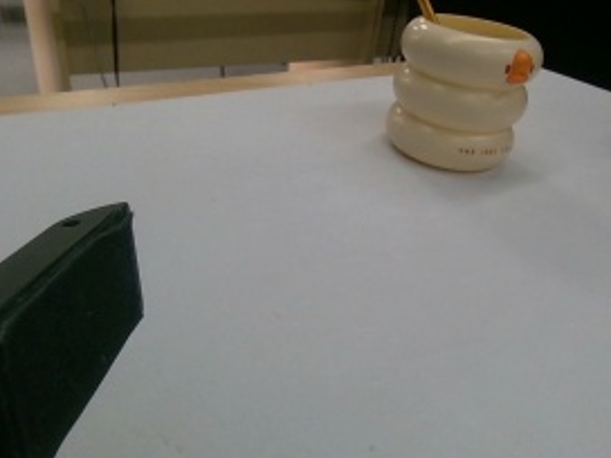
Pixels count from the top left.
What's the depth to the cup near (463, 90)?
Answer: 13.0 in
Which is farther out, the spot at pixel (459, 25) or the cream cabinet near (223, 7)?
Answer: the cream cabinet near (223, 7)
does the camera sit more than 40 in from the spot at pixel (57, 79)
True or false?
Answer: true
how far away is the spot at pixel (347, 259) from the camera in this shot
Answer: 10.4 in
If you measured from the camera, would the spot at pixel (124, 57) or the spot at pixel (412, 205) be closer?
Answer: the spot at pixel (412, 205)
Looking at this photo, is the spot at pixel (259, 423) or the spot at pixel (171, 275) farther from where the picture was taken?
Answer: the spot at pixel (171, 275)
